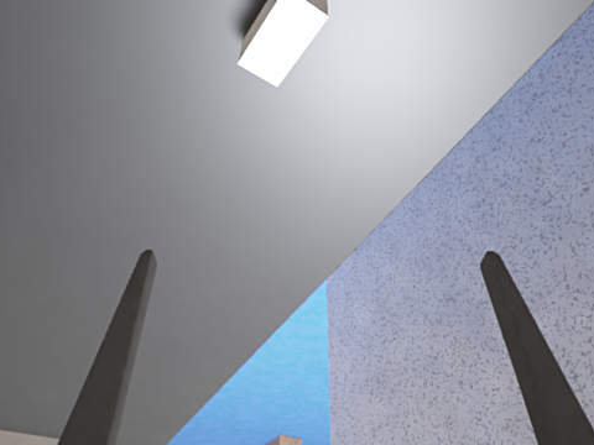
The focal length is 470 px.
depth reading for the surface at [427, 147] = 268 millimeters
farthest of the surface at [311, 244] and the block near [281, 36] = the surface at [311, 244]
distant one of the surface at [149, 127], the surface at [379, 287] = the surface at [379, 287]
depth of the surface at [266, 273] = 366 millimeters
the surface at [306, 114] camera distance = 252 millimeters
